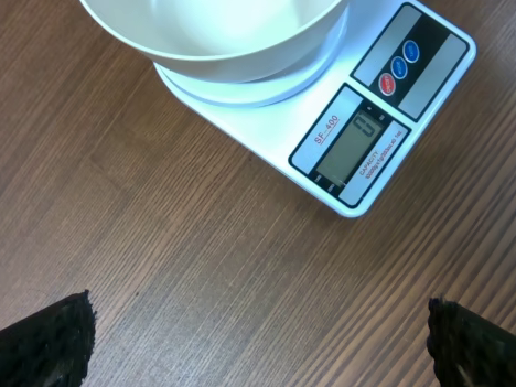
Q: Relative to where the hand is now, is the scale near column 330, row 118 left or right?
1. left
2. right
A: 2
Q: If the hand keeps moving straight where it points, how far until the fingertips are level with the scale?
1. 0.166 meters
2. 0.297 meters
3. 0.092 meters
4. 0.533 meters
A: 1
